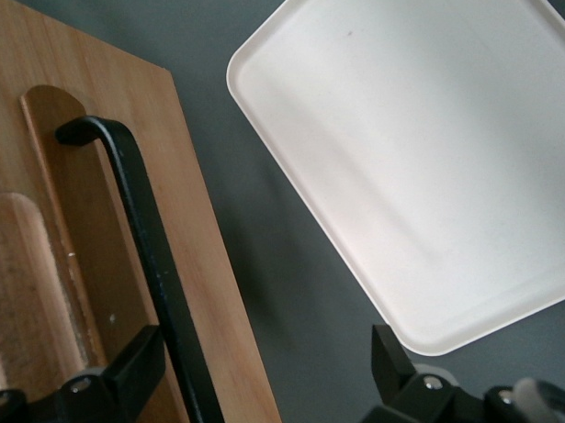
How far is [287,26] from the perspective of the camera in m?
0.380

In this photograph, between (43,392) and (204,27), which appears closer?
(43,392)

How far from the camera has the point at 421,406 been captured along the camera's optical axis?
0.084 metres

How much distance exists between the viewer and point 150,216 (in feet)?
0.459

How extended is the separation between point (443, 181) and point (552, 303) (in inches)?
5.73

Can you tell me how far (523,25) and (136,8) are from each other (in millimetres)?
435

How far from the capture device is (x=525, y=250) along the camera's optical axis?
0.319 m

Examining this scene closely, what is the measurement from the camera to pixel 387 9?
343mm

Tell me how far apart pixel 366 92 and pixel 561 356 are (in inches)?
12.12

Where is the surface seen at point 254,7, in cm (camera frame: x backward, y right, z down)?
(-39.3, -3.1, -22.9)

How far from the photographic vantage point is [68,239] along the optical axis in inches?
5.41

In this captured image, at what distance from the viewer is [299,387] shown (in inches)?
16.47

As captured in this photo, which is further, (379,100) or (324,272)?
(324,272)

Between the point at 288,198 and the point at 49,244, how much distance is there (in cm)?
28.5

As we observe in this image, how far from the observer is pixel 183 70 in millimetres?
433

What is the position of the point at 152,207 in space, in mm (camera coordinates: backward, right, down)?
(-142, -52, -1)

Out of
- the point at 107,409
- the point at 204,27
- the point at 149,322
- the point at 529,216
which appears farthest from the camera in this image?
the point at 204,27

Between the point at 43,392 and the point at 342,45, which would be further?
the point at 342,45

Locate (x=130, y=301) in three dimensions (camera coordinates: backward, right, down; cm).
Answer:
(-15.5, -6.6, 3.9)

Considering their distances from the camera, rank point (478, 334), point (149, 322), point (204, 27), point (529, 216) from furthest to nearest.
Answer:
point (204, 27) > point (478, 334) > point (529, 216) > point (149, 322)

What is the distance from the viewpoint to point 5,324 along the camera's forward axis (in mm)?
119

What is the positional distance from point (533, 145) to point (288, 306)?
0.294 metres

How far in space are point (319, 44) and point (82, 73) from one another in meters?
0.263
